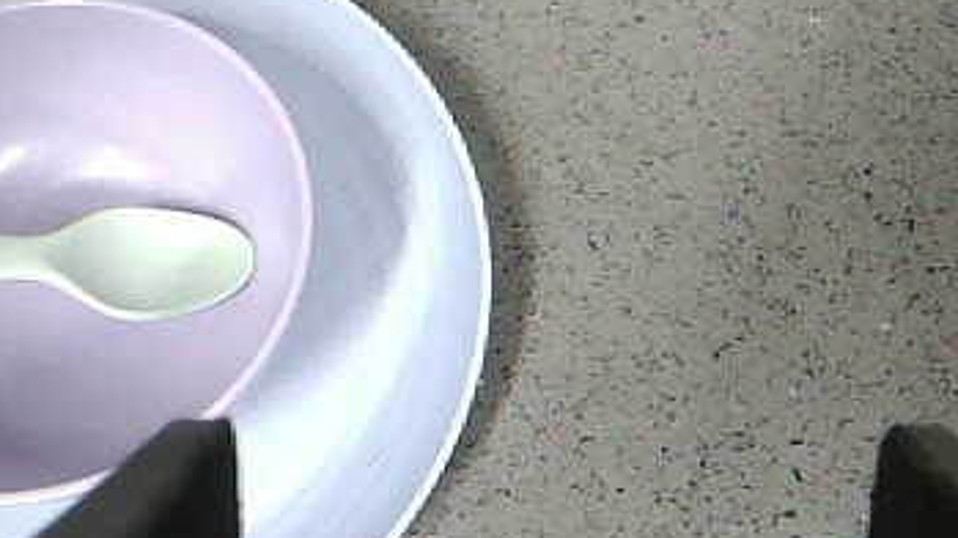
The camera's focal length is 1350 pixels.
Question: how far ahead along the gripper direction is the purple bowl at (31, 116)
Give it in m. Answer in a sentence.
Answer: In the gripper's forward direction, the gap from the tips to the purple bowl at (31, 116) measures 0.28 m.

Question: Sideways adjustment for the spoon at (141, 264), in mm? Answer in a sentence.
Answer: The lateral move that lines the hand up with the spoon at (141, 264) is 116 mm left.

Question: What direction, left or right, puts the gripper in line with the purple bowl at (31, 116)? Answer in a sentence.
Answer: To grasp the purple bowl at (31, 116), the jaws have to slide left.

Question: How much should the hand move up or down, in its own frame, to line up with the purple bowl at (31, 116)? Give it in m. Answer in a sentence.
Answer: The gripper's vertical error to the purple bowl at (31, 116), expressed in its own frame, is 0.06 m down.

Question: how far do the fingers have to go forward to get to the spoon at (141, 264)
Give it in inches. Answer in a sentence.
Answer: In the gripper's forward direction, the gap from the tips to the spoon at (141, 264) measures 10 in.

